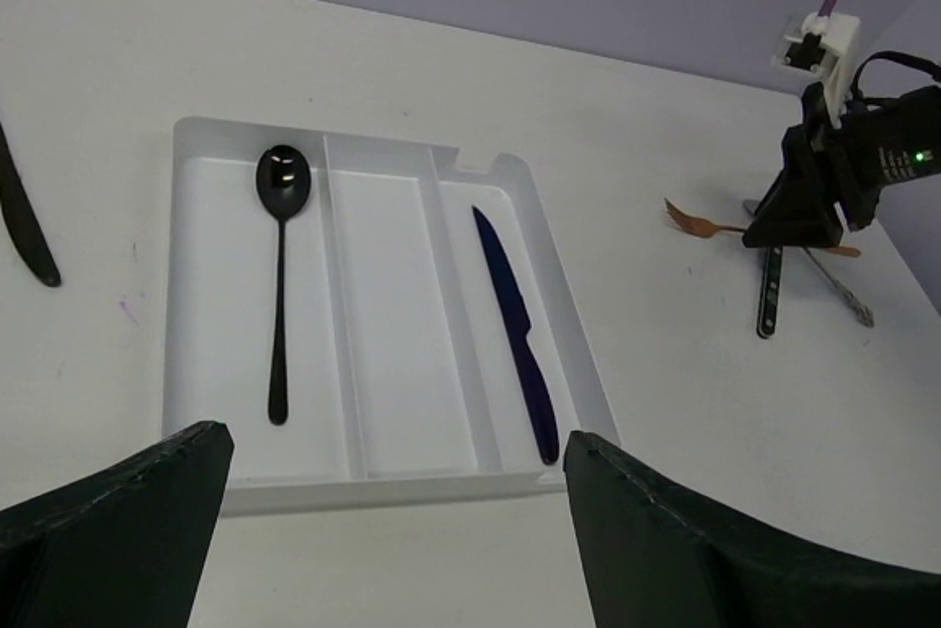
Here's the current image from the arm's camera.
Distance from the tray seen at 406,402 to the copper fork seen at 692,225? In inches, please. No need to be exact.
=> About 14in, straight-line.
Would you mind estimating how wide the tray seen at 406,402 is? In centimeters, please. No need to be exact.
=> 27cm or so.
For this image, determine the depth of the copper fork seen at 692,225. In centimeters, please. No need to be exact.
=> Maybe 58cm.
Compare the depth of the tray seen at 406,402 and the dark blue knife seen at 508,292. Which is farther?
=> the dark blue knife
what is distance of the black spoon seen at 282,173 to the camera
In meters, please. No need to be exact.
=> 0.43m or so.
